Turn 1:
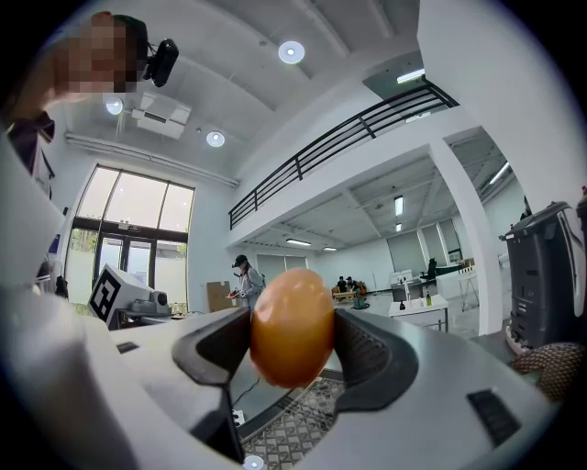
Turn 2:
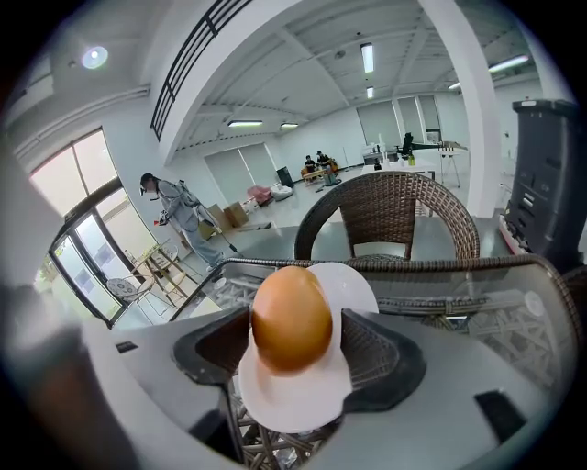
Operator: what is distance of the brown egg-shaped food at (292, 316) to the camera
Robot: 0.07 m
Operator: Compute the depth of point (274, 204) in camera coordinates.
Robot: 4.53 m
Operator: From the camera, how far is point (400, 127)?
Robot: 3.50 m
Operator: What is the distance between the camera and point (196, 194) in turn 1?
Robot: 3.61 m
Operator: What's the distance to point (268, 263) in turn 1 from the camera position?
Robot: 5.05 m
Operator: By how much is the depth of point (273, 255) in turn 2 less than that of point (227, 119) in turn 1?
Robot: 1.17 m
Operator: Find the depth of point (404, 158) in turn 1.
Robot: 1.37 m
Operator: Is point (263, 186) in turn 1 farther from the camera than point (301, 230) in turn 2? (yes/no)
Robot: Yes
